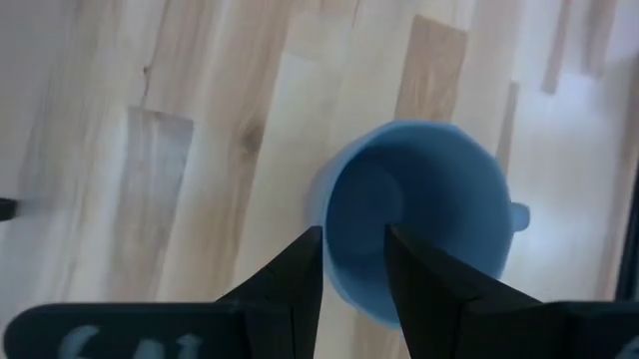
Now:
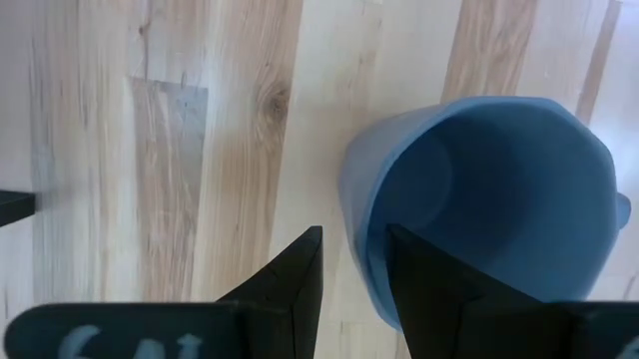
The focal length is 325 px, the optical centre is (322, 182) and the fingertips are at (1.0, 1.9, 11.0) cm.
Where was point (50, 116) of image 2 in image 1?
[49, 132]
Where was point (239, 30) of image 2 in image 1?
[225, 78]
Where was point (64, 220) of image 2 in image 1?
[40, 229]
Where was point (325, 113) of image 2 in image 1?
[293, 146]
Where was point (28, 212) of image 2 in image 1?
[6, 217]
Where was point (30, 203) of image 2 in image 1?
[10, 209]
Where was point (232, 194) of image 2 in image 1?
[205, 213]
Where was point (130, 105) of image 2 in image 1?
[124, 128]
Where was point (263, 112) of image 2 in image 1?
[239, 143]
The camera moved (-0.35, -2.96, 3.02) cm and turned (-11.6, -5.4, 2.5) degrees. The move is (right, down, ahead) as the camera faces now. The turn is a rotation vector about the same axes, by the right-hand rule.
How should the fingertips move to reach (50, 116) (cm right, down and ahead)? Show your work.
Match in image 1: (49, 132)
Lens distortion: small
Corrected for the turn = (49, 132) rotated by (11.6, 5.4, -2.5) degrees = (83, 79)
Parallax in y = 79 − 116 = -37 px
Pixels from centre = 79 − 182 = -103 px
Depth = (focal length × move down − pixels from centre × move ahead) ÷ parallax = (325 × (-2.96) − (-103) × 3.02) ÷ (-37) = (-962 − (-311.06)) ÷ (-37) = -650.94 ÷ (-37) = 17.6 cm
Right of the camera ≈ -15.0 cm
Down from the camera ≈ -3.7 cm
Offset = (right, down, depth) − fingertips = (-15.0, -3.7, 17.6) − (1.0, 1.9, 11.0) = (-16.0, -5.6, 6.6) cm
Between the fingers? no
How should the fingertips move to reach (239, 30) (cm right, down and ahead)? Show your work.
Match in image 1: (225, 78)
Lens distortion: small
Corrected for the turn = (225, 78) rotated by (11.6, 5.4, -2.5) degrees = (244, 7)
Parallax in y = 7 − 30 = -23 px
Pixels from centre = 7 − 182 = -175 px
Depth = (focal length × move down − pixels from centre × move ahead) ÷ parallax = (325 × (-2.96) − (-175) × 3.02) ÷ (-23) = (-962 − (-528.5)) ÷ (-23) = -433.5 ÷ (-23) = 18.8 cm
Right of the camera ≈ -4.9 cm
Down from the camera ≈ -9.0 cm
Offset = (right, down, depth) − fingertips = (-4.9, -9.0, 18.8) − (1.0, 1.9, 11.0) = (-5.9, -10.9, 7.8) cm
Between the fingers? no
